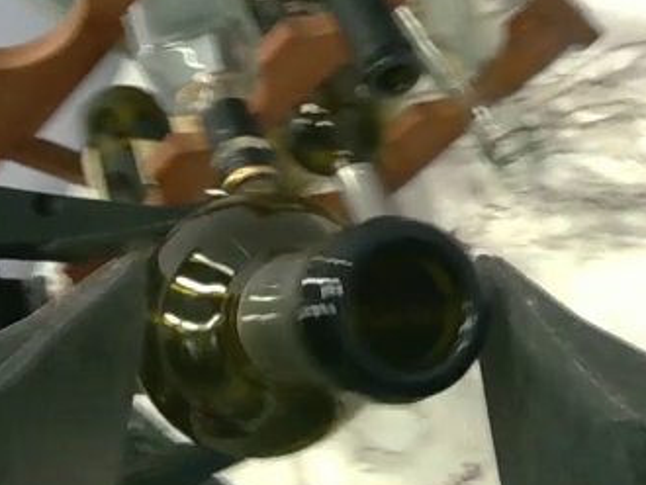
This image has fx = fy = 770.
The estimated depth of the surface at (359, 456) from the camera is four hundred seventy-four millimetres.
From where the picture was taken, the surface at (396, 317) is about one hundred fifteen millimetres away.
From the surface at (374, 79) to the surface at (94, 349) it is two hundred forty-six millimetres.
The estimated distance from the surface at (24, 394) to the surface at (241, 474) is four hundred seventy-two millimetres.
